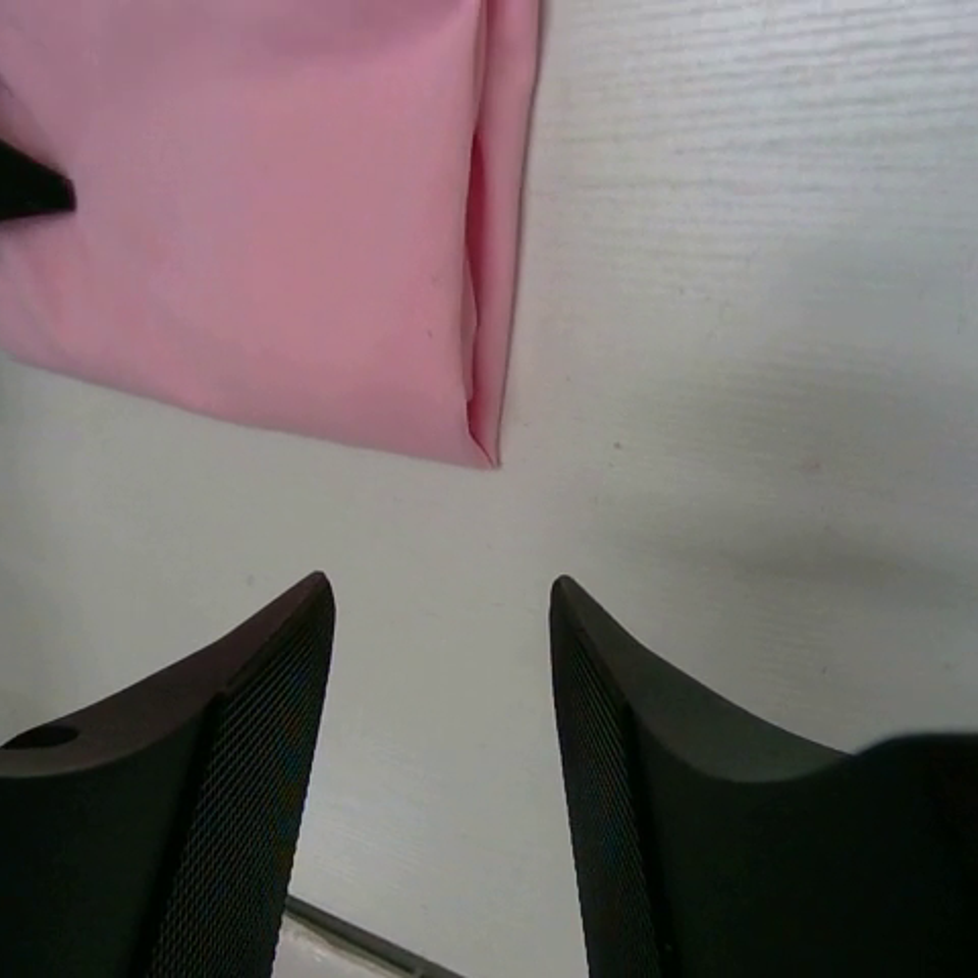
Operator: Advance the TCP 0.3 metres along its approach direction: would it remain short of the cloth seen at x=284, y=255? Return JSON.
Robot: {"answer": false}
Operator: How big is the sideways gap from the hand to the cloth, and which way? In metres, please. Return JSON. Count right as positive.
Robot: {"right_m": -0.067}
